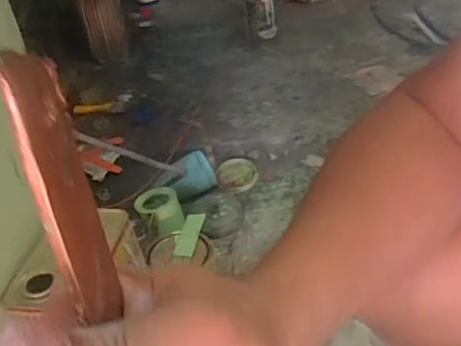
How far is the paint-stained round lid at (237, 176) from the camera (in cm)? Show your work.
Edge pixels: (216, 175), (259, 175)
Physical size ≈ 9.3 cm
Apparent size = 259 − 216 = 43 px
Focal length ≈ 500 px
Distance from the camera = focal length × physical size / apparent size = 500 × 9.3 / 43 = 108.1 cm
